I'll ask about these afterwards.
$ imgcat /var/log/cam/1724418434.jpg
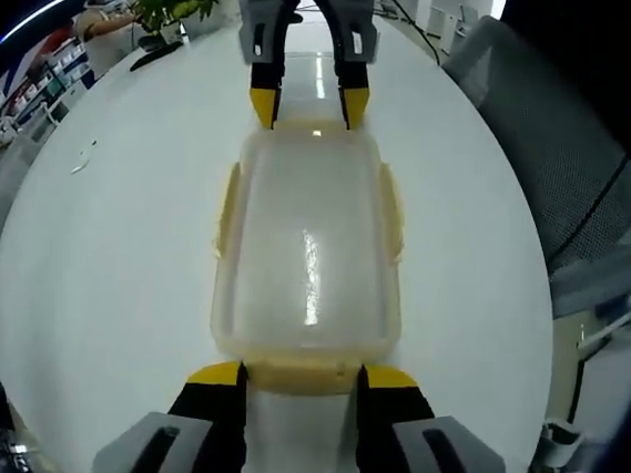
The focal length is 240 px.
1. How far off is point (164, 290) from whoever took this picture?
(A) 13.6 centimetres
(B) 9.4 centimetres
A
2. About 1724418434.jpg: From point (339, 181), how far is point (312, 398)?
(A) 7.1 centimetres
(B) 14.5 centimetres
B
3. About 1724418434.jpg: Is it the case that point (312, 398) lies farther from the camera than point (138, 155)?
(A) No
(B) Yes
A
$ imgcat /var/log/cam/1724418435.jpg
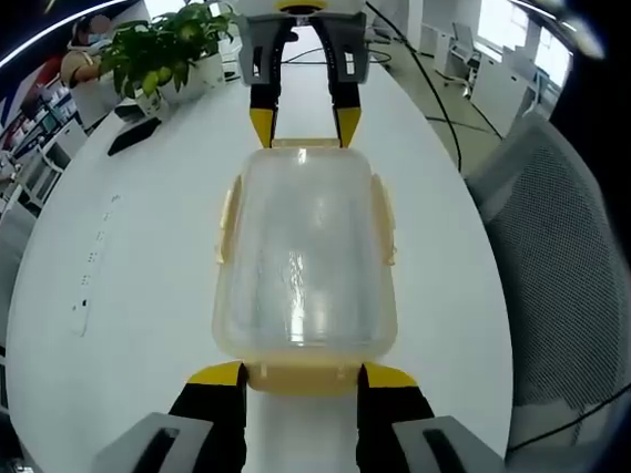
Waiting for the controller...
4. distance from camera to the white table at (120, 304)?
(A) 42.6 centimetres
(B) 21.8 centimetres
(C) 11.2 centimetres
B
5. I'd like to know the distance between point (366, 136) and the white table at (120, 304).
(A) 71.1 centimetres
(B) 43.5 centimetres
B
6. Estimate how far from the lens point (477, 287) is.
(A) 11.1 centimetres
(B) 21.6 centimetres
B
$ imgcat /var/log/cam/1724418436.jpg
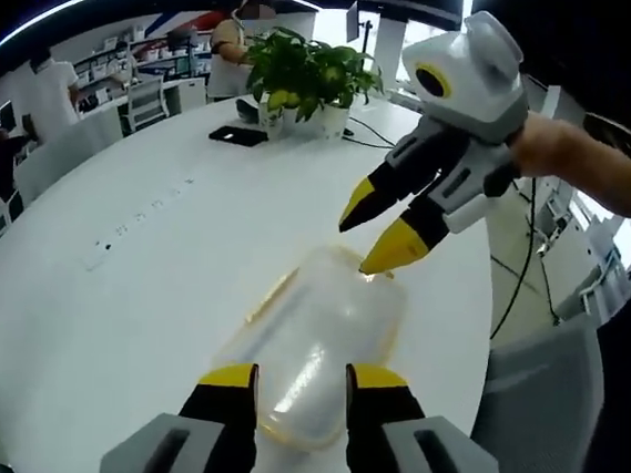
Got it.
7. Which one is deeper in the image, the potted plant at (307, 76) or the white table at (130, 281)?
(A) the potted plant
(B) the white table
A
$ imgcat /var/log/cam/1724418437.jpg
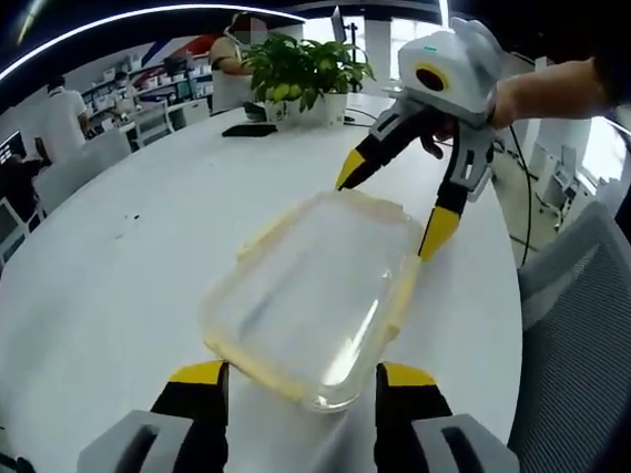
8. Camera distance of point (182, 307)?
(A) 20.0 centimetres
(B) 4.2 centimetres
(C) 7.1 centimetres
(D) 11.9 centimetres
A
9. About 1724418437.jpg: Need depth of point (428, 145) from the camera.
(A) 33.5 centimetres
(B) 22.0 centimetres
B
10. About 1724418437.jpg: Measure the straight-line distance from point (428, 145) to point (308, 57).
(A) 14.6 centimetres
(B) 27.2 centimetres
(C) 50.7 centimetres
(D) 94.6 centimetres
C
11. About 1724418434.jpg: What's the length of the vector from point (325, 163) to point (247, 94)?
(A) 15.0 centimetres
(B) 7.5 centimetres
A
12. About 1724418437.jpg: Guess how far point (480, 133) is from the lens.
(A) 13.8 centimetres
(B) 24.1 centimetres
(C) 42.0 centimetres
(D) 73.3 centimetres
A
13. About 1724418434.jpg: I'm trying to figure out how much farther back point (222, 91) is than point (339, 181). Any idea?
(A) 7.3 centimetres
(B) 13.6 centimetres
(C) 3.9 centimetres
A
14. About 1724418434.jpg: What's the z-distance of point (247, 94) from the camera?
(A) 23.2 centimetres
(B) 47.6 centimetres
A
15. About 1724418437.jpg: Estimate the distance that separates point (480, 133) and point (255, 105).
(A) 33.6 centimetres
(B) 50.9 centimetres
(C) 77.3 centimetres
C
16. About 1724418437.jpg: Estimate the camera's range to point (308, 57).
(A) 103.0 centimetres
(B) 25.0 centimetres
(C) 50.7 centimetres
C
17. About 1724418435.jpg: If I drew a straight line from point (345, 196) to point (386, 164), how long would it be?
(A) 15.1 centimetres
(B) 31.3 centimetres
A
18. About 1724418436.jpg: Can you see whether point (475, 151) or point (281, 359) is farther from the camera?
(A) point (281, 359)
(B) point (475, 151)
A
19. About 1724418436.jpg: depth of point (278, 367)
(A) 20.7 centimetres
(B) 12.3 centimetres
A
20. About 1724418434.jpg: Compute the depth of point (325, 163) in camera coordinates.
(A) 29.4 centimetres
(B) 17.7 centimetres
B
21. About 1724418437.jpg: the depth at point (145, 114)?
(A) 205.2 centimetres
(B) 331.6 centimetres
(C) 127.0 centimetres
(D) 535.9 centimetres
A
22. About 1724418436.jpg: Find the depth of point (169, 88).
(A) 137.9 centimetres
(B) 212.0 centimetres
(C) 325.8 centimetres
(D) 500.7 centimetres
B
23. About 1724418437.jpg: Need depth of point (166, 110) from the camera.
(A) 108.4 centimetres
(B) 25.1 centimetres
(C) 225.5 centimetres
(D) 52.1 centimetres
C
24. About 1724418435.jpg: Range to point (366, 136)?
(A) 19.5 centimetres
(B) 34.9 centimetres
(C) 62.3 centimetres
B
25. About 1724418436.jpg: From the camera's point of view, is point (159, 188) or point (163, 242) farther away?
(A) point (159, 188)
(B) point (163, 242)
A
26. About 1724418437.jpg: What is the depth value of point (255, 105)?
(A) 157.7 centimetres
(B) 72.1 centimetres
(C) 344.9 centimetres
B
